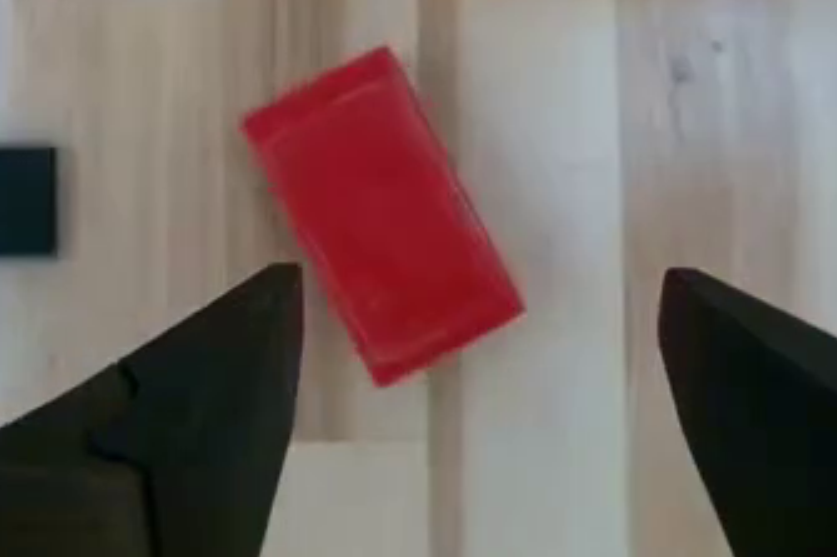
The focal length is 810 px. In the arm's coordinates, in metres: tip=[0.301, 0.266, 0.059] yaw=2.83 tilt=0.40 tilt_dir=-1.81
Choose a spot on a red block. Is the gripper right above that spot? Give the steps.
Red block: at (383, 216)
Going straight down, the gripper lands at: (468, 266)
Error right in the picture ≈ -0.017 m
Error up in the picture ≈ 0.010 m
Picture right, in the arm's axes = (cos(yaw), sin(yaw)) = (cos(2.83), sin(2.83)) = (-0.952, 0.307)
Picture up, in the arm's axes = (-sin(yaw), cos(yaw)) = (-0.307, -0.952)
Move = error right × picture right + error up × picture up = -0.017 × (-0.952, 0.307) + 0.010 × (-0.307, -0.952) = (0.013, -0.015) m
Target = tip + move = (0.301, 0.266) + (0.013, -0.015) = (0.314, 0.251) m
Distance to move = √(0.013² + (-0.015)²) = 0.01985 m
Lined up (within 0.02 m)? 0.01985 < 0.02, so yes
